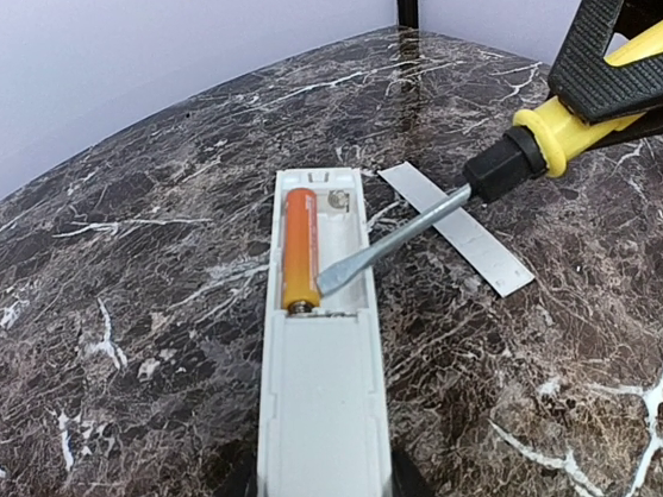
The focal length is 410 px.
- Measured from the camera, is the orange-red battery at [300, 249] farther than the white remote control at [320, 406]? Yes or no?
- yes
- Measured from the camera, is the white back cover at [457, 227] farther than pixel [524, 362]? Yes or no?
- yes
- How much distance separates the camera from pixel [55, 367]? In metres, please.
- 0.221 metres
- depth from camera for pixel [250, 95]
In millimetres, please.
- 485 millimetres
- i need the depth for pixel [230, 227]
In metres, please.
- 0.302 metres
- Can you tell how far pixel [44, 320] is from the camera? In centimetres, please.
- 25.2 centimetres
